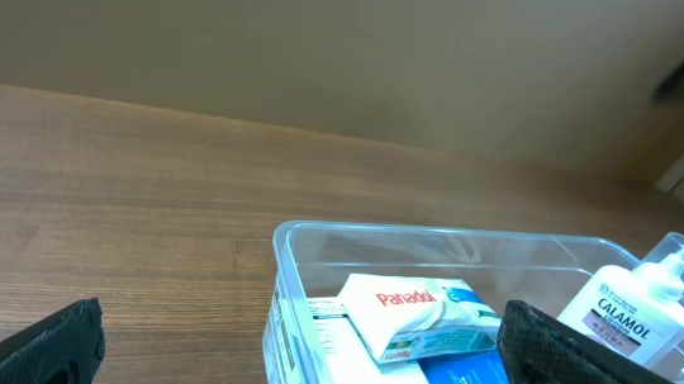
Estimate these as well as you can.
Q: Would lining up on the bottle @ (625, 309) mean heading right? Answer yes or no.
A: Yes
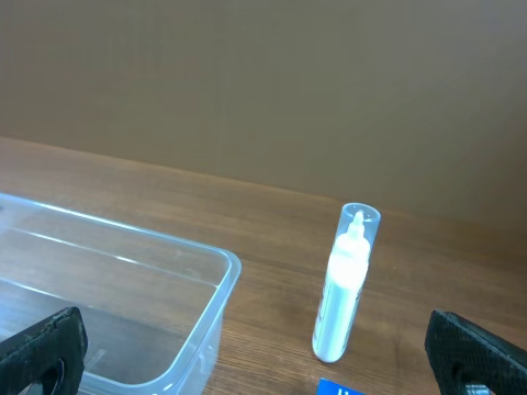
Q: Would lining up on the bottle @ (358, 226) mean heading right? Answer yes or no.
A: Yes
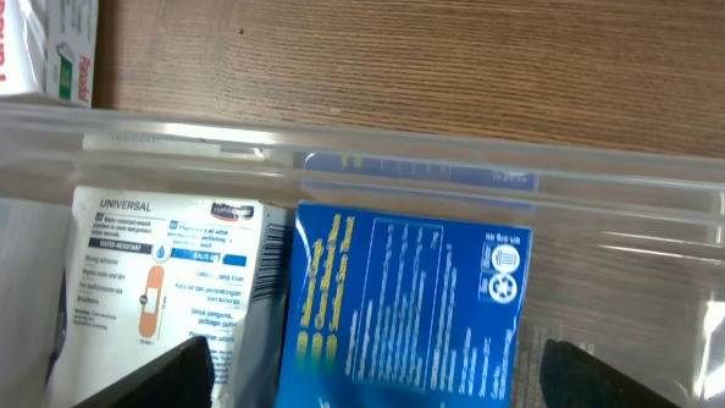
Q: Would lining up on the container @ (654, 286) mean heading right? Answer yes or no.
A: Yes
